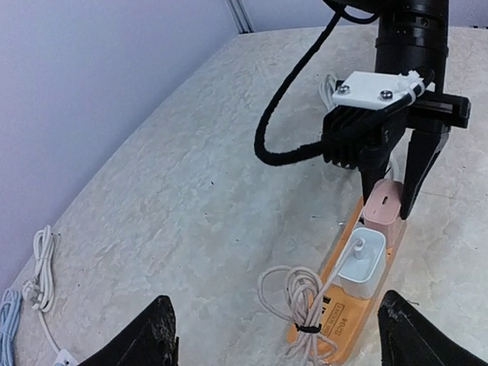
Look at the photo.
After a vertical flip (top swapped with bottom), which half of the image would the pink charger be in, left or right?
Answer: right
Sorting the orange power strip and the pink charger by pixel row counted from the top, largest first, which ends up first in the list: the orange power strip or the pink charger?
Answer: the orange power strip
If the photo were flipped upside down, which of the orange power strip or the pink charger would end up nearer the top edge?
Answer: the orange power strip
